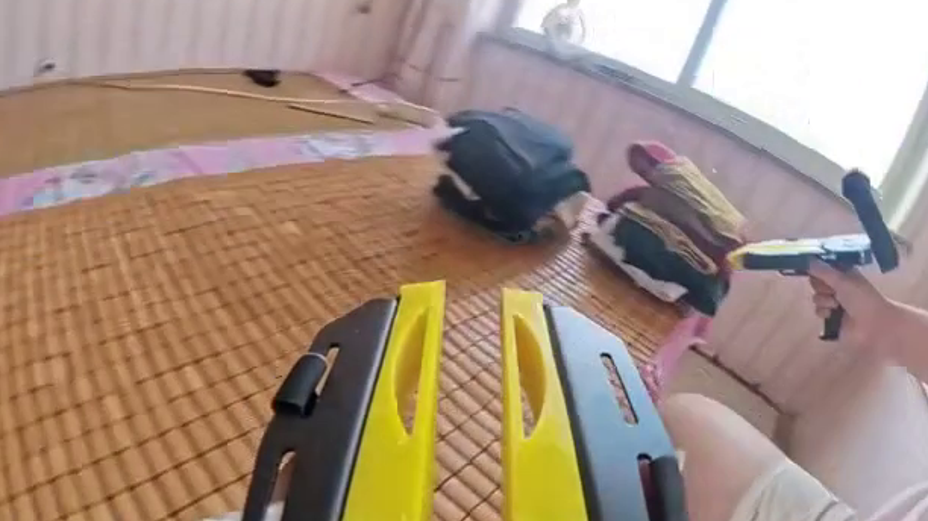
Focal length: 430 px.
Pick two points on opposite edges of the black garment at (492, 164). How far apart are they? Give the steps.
Actual size ~ 27.1 cm
Edge pixels: (445, 140), (564, 200)
Size in the image = sqrt((564 - 445)**2 + (200 - 140)**2) = 133 px
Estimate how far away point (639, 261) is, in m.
0.85
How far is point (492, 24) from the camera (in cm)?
202.0
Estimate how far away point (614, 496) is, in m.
0.07
